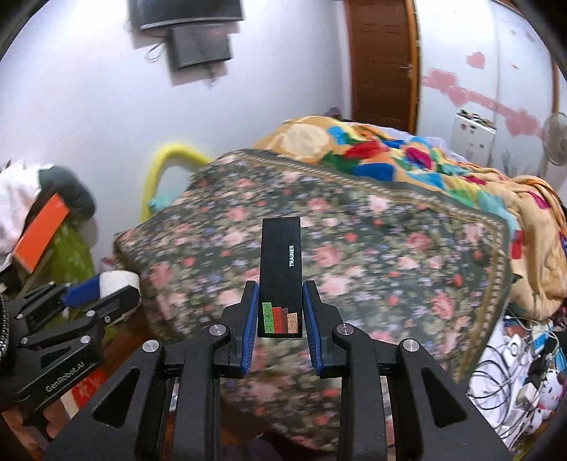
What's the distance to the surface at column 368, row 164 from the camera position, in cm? 60.9 cm.
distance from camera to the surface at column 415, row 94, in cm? 136.2 cm.
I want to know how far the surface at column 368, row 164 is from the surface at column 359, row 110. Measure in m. 2.410 m.
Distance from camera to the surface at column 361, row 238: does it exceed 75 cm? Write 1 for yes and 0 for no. 0
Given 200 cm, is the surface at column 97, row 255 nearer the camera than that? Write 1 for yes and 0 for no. 1
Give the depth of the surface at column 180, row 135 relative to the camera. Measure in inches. 44.5 in.
